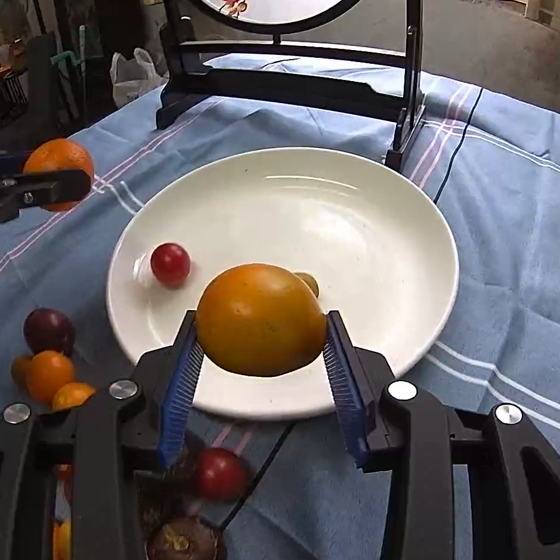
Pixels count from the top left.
Please compute the straight-line distance between the white plate located at x=333, y=216 and the smooth yellow-orange fruit located at x=260, y=321. Reply in plain English. -> Going straight from the white plate located at x=333, y=216 to the smooth yellow-orange fruit located at x=260, y=321 covers 8.9in.
checking depth order, the white plate or the red fruit located at x=220, y=477 nearer the camera? Reply in plain English. -> From the camera's viewpoint, the closer of the white plate and the red fruit located at x=220, y=477 is the red fruit.
Checking: how far is the smooth yellow-orange fruit located at x=260, y=321 from my camera right now? Reply in plain English. -> From the lens, the smooth yellow-orange fruit located at x=260, y=321 is about 3.8in away.
